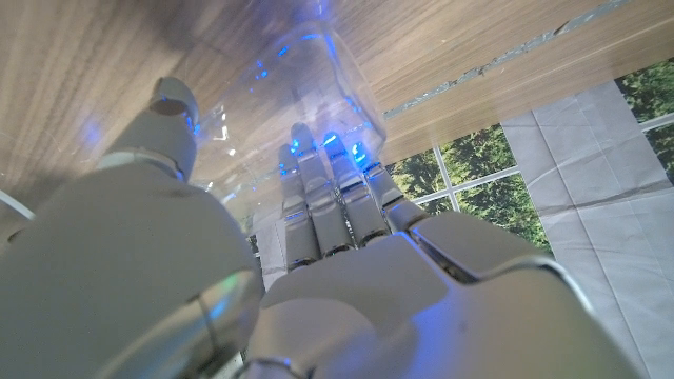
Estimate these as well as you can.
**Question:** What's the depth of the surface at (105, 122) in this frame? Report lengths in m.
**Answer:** 0.167 m

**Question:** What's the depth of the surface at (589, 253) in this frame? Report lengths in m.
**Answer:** 0.369 m

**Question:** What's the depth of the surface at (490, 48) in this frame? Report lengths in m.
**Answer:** 0.200 m

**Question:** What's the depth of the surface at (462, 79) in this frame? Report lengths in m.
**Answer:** 0.239 m

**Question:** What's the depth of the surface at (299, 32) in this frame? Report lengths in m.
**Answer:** 0.133 m

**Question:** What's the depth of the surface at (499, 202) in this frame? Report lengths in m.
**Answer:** 0.431 m

